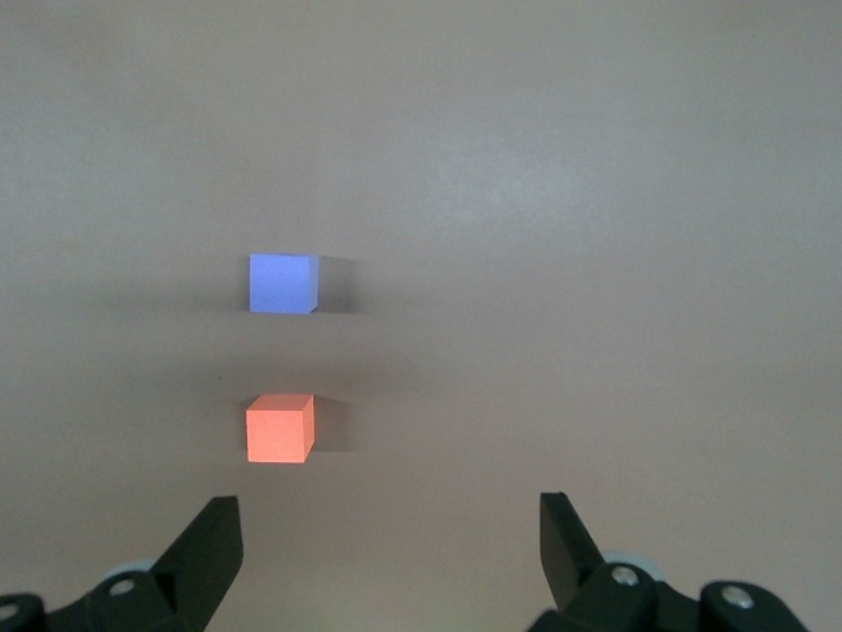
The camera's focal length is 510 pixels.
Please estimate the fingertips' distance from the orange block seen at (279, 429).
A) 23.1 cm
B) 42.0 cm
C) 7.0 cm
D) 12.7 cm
B) 42.0 cm

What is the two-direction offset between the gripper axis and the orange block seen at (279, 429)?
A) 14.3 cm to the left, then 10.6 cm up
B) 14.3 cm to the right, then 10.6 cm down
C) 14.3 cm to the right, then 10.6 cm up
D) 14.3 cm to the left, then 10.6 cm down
D) 14.3 cm to the left, then 10.6 cm down

